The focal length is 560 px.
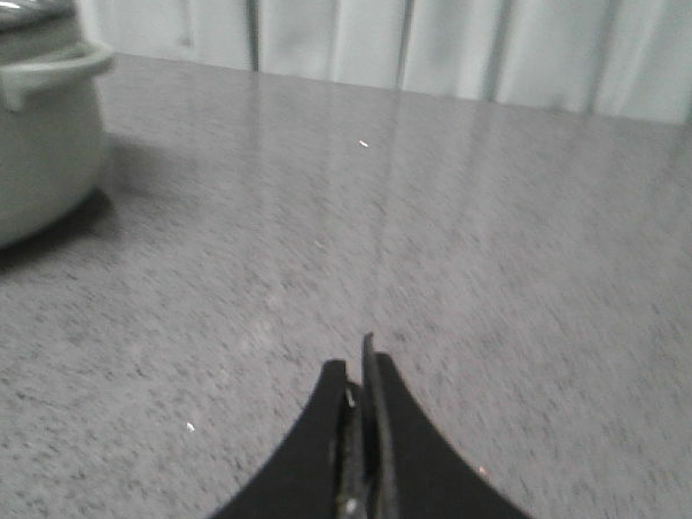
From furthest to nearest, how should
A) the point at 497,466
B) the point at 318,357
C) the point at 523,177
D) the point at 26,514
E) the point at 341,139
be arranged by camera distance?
1. the point at 341,139
2. the point at 523,177
3. the point at 318,357
4. the point at 497,466
5. the point at 26,514

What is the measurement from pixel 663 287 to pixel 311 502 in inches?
14.89

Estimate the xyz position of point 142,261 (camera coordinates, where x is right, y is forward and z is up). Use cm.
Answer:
(-13.1, 36.8, -0.1)

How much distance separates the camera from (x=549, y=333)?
0.331 m

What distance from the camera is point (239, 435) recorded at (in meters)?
0.259

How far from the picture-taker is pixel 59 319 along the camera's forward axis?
316 millimetres

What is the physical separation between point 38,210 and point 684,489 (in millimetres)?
377

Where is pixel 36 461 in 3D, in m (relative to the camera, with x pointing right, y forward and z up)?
(-0.130, 0.242, -0.084)

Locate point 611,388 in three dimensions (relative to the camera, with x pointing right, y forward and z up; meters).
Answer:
(0.138, 0.298, -0.067)

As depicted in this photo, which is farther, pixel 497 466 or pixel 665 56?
pixel 665 56

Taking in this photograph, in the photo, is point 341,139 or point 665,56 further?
point 665,56

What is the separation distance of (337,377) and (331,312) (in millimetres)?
232

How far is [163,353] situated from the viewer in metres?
0.300

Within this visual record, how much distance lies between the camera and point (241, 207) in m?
0.436

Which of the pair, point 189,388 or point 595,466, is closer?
point 595,466

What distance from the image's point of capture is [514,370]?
304mm

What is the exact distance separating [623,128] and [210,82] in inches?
19.55

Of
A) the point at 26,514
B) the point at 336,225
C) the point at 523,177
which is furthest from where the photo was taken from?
the point at 523,177

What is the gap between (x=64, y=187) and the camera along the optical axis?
0.367 meters

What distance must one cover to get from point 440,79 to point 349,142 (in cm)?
22.6

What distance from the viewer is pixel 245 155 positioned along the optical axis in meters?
0.522

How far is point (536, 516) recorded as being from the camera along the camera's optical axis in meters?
0.235

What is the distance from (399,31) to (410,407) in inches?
26.80
